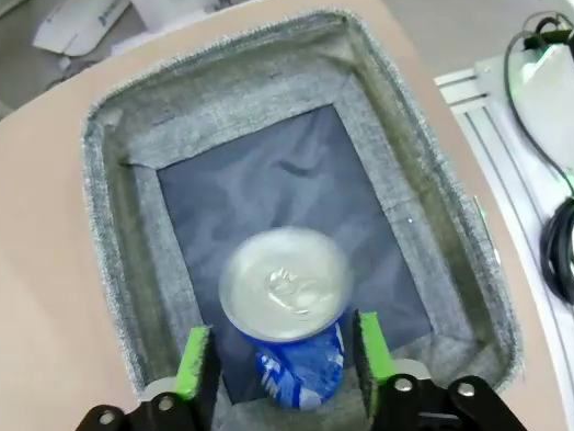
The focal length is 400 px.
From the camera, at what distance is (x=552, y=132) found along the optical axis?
39.6 cm

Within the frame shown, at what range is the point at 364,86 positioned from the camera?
314 mm

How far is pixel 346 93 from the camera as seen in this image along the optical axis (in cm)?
32.5

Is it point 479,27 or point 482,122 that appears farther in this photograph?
point 479,27

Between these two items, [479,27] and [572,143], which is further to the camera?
[479,27]

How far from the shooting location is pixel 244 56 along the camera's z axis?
0.960 feet

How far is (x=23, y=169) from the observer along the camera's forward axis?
35.5cm

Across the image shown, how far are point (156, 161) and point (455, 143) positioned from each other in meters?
0.26

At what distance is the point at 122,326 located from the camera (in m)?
0.22

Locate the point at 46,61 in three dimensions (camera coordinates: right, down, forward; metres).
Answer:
(-1.105, -0.735, 1.519)

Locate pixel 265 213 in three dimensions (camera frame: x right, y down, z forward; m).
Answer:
(-0.017, -0.002, 0.309)

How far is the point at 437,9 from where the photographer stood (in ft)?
4.40

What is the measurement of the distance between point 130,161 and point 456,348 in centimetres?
29.7

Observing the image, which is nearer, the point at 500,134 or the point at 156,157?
the point at 156,157

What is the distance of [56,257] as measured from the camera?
325mm

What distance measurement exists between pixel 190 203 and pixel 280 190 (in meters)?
0.07

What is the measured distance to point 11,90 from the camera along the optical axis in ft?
4.95

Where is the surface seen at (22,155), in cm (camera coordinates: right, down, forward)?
(-28.5, -7.0, 36.1)

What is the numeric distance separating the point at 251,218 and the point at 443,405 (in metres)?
0.23

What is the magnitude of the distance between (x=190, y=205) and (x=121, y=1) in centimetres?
160.4

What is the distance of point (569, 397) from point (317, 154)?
1.403 feet

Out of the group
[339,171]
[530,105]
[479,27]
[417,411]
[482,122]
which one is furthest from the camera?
[479,27]

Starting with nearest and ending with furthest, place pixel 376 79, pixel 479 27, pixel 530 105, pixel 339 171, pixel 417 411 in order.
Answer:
pixel 417 411 → pixel 376 79 → pixel 339 171 → pixel 530 105 → pixel 479 27
